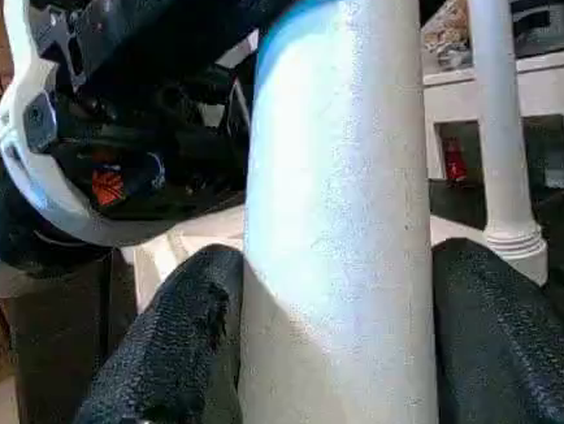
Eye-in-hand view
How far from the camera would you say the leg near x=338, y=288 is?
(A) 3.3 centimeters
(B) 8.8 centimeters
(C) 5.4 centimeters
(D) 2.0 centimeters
B
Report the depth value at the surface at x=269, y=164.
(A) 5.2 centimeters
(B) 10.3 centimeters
B
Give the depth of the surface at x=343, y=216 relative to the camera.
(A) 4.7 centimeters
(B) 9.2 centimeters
B
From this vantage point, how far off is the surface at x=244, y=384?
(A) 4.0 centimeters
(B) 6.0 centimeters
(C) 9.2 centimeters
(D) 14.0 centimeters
C
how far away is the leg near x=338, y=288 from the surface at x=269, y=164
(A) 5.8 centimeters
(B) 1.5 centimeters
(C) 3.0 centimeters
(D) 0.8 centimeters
C
